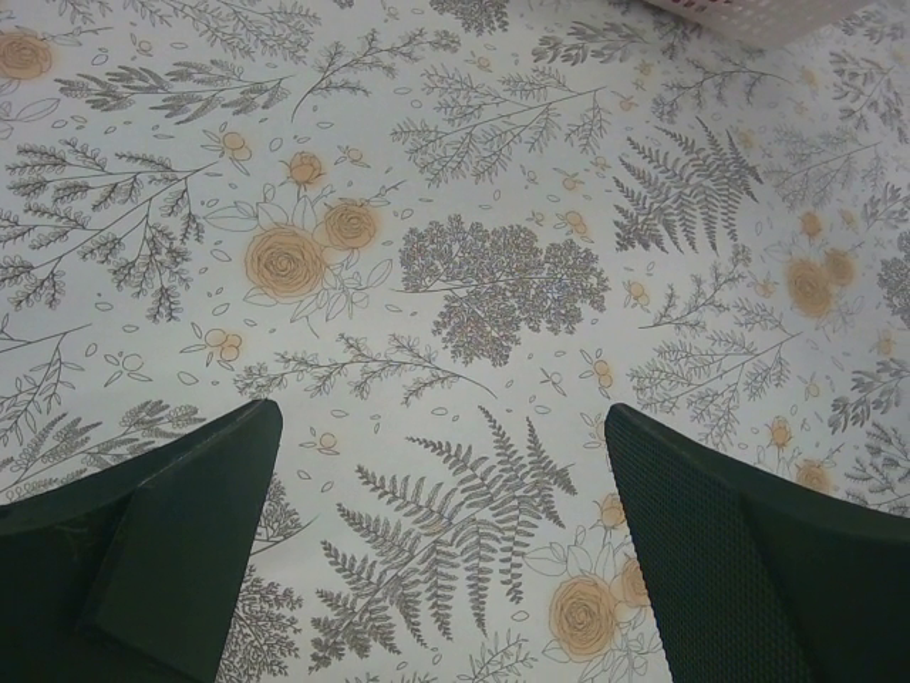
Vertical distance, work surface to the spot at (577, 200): 0.000 metres
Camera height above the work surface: 0.273 metres
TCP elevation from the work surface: 0.132 metres
